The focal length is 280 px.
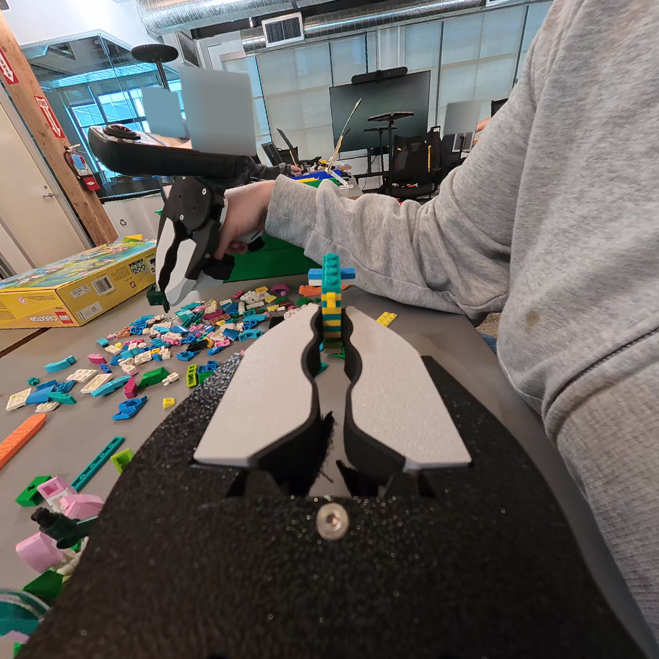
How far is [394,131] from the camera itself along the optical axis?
421.6cm

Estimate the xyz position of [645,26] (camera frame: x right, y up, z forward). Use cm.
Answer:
(15.8, 15.1, 13.8)

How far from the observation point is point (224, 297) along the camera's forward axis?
0.43 meters

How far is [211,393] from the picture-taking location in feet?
0.26

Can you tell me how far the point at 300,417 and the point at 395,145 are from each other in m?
3.85

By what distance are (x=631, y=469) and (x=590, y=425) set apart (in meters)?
0.02

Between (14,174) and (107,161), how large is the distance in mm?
5167

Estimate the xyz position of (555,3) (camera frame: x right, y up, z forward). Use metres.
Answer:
(0.162, 0.234, 0.198)

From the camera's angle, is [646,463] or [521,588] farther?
[646,463]

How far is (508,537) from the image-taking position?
0.05 meters

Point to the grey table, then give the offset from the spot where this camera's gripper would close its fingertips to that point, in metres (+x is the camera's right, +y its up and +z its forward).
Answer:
(438, 342), offset (0.107, -0.022, 0.128)

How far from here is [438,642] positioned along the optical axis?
0.123ft

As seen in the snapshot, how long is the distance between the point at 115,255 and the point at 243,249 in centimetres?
31.1

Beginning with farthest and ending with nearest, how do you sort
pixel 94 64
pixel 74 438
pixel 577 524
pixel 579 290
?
pixel 94 64 > pixel 74 438 > pixel 579 290 > pixel 577 524

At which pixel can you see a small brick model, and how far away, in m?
[331,307], 0.119 m

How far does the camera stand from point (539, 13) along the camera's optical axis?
15.219ft

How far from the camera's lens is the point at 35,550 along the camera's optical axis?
0.378 feet

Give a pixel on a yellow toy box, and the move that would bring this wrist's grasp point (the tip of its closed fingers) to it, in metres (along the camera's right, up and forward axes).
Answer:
(71, 285), offset (-0.369, 0.054, 0.251)

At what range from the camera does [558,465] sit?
0.523 ft

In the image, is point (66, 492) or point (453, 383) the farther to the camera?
point (66, 492)
